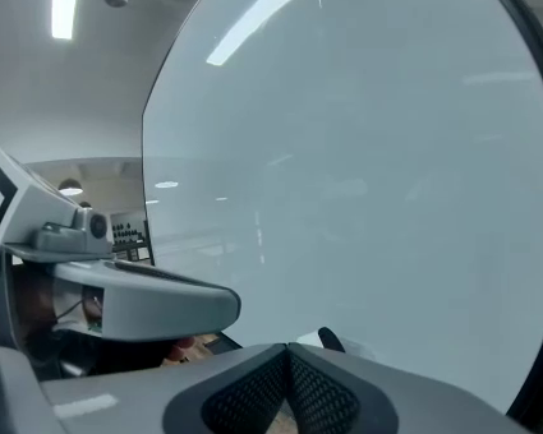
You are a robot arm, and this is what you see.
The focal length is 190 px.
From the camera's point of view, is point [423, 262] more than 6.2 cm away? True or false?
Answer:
True
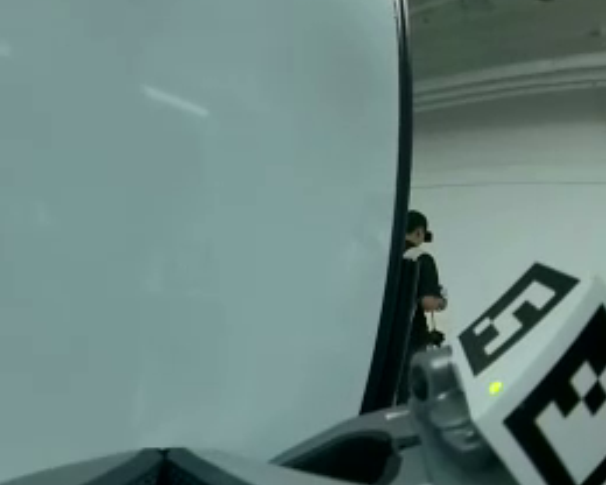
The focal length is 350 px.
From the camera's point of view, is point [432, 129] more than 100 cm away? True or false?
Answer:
True
